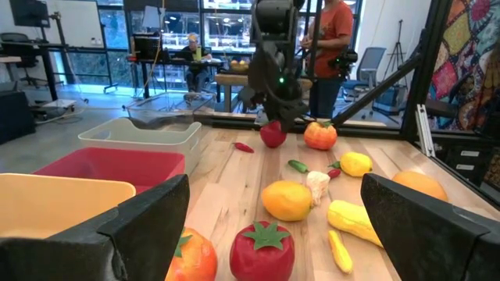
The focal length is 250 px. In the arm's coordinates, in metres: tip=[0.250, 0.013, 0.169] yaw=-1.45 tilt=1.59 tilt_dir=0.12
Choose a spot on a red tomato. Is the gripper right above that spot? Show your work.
Red tomato: at (262, 264)
Spot straight below the gripper: below the picture
Offset right in the picture ≈ 0.006 m
Offset up in the picture ≈ 0.085 m
Picture right, in the arm's axes = (cos(yaw), sin(yaw)) = (cos(-1.45), sin(-1.45)) = (0.121, -0.993)
Picture up, in the arm's axes = (-sin(yaw), cos(yaw)) = (0.993, 0.121)
Move = offset right × picture right + offset up × picture up = 0.006 × (0.121, -0.993) + 0.085 × (0.993, 0.121) = (0.085, 0.004) m
Goal = tip + move = (0.250, 0.013) + (0.085, 0.004) = (0.335, 0.017) m
Distance to move = √(0.085² + 0.004²) = 0.085 m
Lined up (within 0.02 m)? 0.085 ≥ 0.02, so no
